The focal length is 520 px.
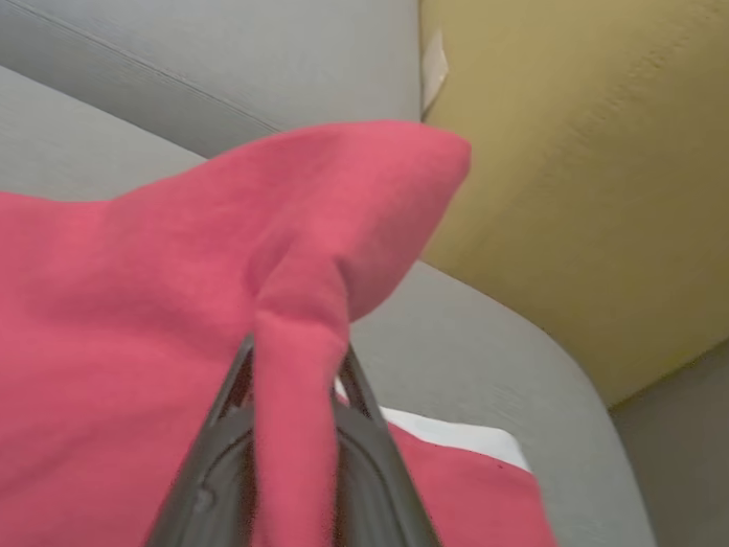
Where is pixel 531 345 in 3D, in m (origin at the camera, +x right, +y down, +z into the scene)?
(0.137, 0.061, 0.449)

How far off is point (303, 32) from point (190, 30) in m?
0.195

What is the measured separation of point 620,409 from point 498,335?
31.3 centimetres

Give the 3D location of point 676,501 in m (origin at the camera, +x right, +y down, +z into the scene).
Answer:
(0.312, 0.231, 0.548)

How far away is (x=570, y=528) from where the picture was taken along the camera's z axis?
0.314 m

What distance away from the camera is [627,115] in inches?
17.16

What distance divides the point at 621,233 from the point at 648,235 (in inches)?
0.85

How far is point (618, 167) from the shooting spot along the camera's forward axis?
1.491 ft

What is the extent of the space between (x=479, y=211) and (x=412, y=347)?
0.725 ft

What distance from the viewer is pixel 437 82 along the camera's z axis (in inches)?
31.46

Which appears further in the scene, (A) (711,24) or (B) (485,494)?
(A) (711,24)

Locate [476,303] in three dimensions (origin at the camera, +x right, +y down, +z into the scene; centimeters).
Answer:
(9.1, 2.6, 44.5)

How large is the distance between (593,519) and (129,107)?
511 mm

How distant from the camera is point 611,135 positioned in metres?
0.445

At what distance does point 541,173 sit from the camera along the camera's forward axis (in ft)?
1.567

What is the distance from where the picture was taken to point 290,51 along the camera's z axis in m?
0.637

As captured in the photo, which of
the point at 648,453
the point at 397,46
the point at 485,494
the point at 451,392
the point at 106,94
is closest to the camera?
the point at 485,494

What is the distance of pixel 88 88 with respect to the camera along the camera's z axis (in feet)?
1.556

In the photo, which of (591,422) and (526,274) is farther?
(526,274)

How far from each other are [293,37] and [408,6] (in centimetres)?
63.5

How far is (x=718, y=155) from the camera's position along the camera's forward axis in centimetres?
43.9

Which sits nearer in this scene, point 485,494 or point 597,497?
point 485,494

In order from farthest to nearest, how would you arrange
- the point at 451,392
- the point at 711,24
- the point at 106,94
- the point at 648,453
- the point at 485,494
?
the point at 648,453 → the point at 106,94 → the point at 711,24 → the point at 451,392 → the point at 485,494
